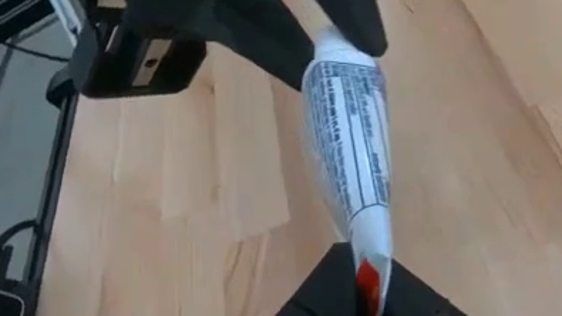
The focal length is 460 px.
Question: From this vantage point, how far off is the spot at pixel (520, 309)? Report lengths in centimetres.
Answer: 18.1

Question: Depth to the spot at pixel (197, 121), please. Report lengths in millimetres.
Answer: 350

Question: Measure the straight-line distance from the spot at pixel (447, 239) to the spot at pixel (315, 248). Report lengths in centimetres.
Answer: 6.9

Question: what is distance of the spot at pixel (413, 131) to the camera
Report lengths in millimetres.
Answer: 255

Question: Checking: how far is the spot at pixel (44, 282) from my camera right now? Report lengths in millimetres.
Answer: 333

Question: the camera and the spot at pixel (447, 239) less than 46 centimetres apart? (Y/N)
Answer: Y

